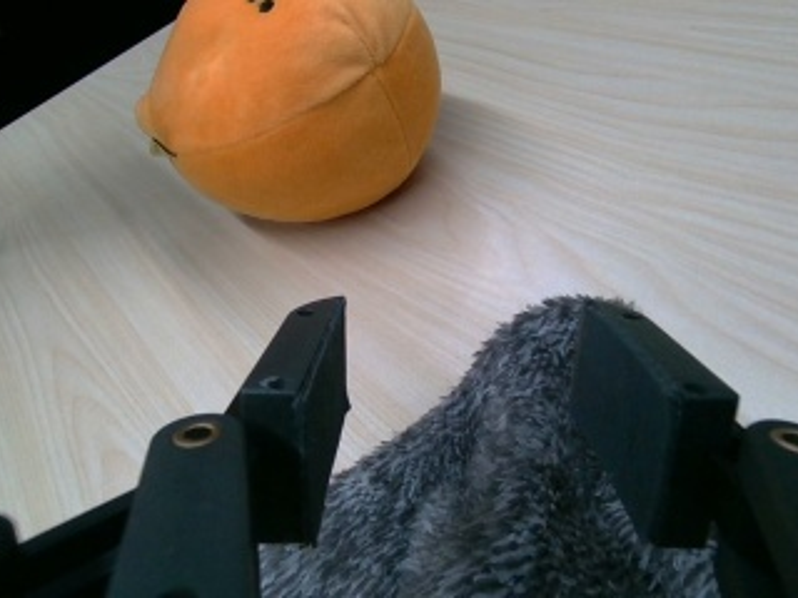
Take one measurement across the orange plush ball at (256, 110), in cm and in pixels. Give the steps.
Physical span ≈ 13.8 cm
Endpoints: (138, 110), (437, 110)
Span in the image = 437 - 138 = 299 px
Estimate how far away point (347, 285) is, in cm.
24.2
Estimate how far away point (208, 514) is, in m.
0.054
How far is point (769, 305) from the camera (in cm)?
17.9
